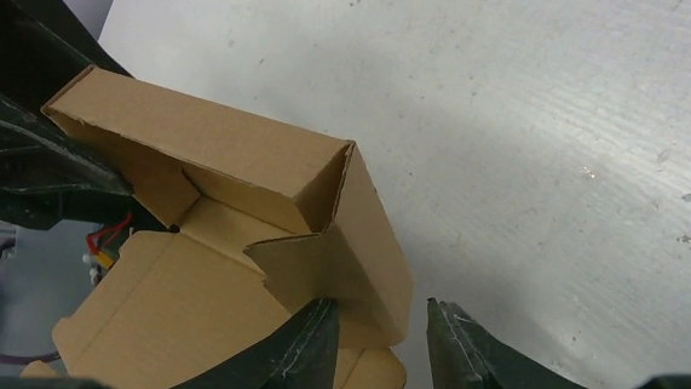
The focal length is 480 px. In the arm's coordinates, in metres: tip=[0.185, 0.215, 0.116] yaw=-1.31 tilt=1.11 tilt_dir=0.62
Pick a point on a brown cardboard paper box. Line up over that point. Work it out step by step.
Brown cardboard paper box: at (195, 297)
Going straight down, the gripper lands at: (375, 292)
Offset right in the image ≈ -0.097 m
Offset up in the image ≈ -0.003 m
Image right, in the arm's axes = (cos(yaw), sin(yaw)) = (cos(-1.31), sin(-1.31)) = (0.258, -0.966)
Image up, in the arm's axes = (-sin(yaw), cos(yaw)) = (0.966, 0.258)
Move = offset right × image right + offset up × image up = -0.097 × (0.258, -0.966) + (-0.003) × (0.966, 0.258) = (-0.028, 0.093) m
Goal = tip + move = (0.185, 0.215) + (-0.028, 0.093) = (0.157, 0.308) m
Distance to move = √((-0.028)² + 0.093²) = 0.097 m
Lined up already (within 0.02 m)? 0.097 ≥ 0.02, so no
